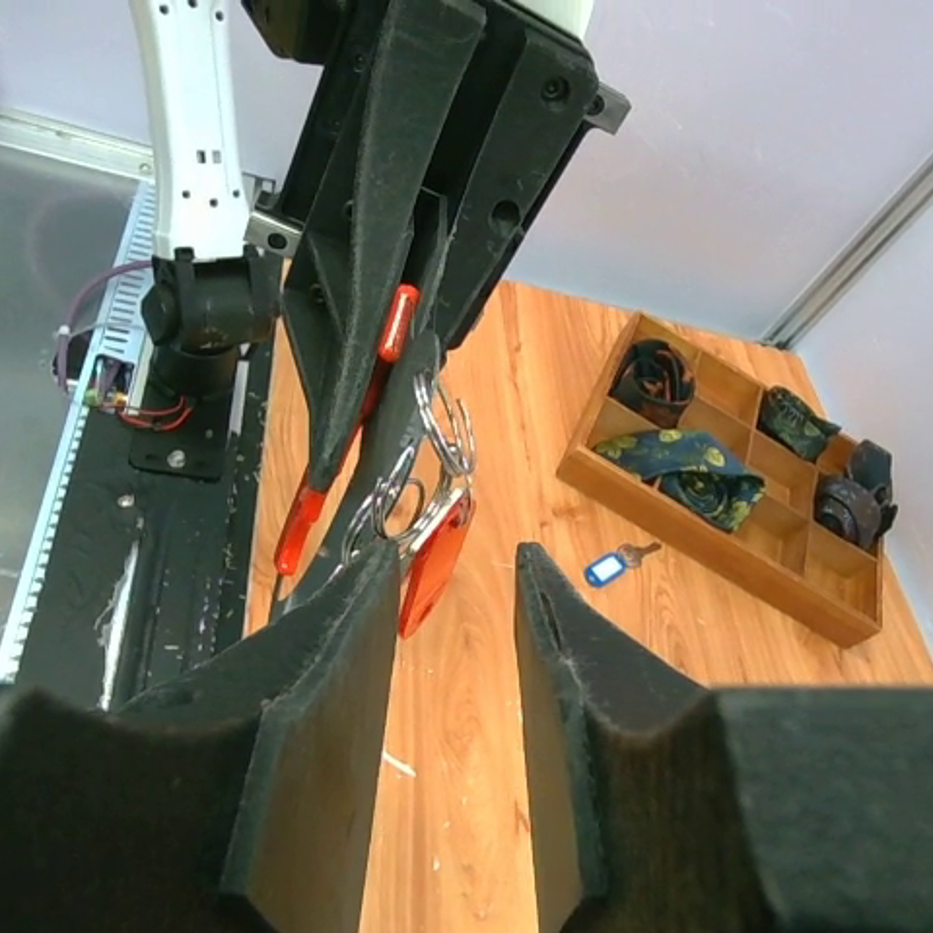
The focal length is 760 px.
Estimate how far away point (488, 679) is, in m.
0.594
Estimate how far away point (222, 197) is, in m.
0.515
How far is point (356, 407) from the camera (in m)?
0.187
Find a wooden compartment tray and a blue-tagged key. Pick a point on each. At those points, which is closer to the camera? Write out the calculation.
Wooden compartment tray: pixel (786, 558), depth: about 78.2 cm
Blue-tagged key: pixel (613, 564), depth: about 70.6 cm
Comparison: 70.6 < 78.2
Closer: blue-tagged key
